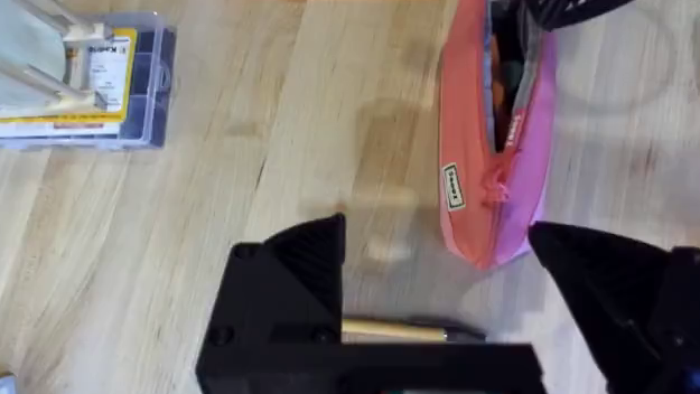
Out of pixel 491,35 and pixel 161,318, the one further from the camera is pixel 161,318.
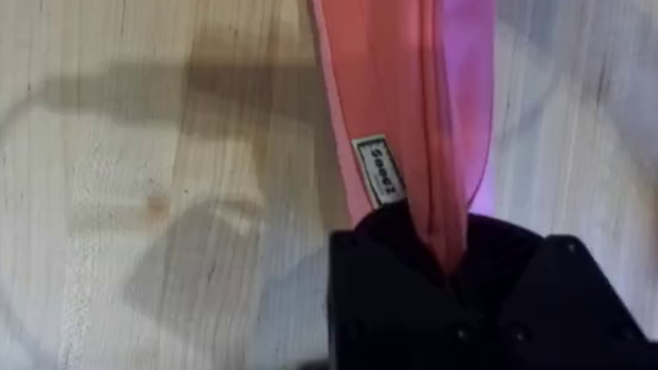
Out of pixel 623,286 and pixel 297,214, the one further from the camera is pixel 623,286.
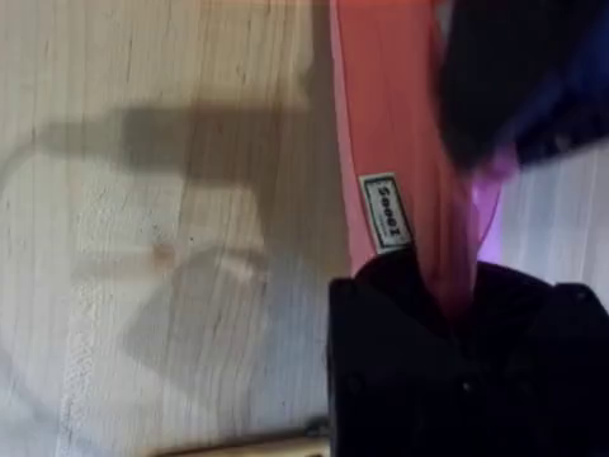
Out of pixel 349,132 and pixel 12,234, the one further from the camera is pixel 12,234.
